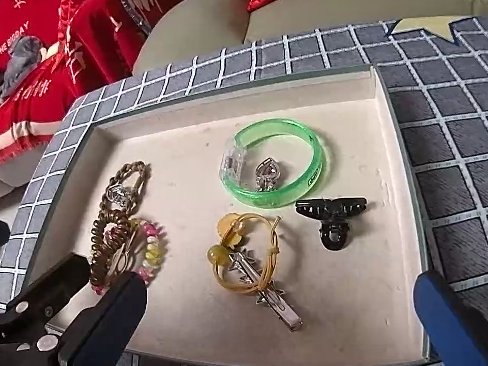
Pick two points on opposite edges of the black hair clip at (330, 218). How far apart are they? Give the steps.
Real size ≈ 3.0 cm
Opposite edges: (330, 199), (332, 250)
Size in pixels = √((332 - 330)² + (250 - 199)²) = 51 px
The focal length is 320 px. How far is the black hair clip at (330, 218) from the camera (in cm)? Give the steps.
Depth = focal length · real size / size in pixels = 320 · 3.0 / 51 = 18.8 cm
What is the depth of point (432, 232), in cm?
17.8
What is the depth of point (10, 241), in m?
0.275
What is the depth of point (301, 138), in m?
0.246
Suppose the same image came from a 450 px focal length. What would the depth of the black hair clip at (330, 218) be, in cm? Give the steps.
Depth = focal length · real size / size in pixels = 450 · 3.0 / 51 = 26.5 cm
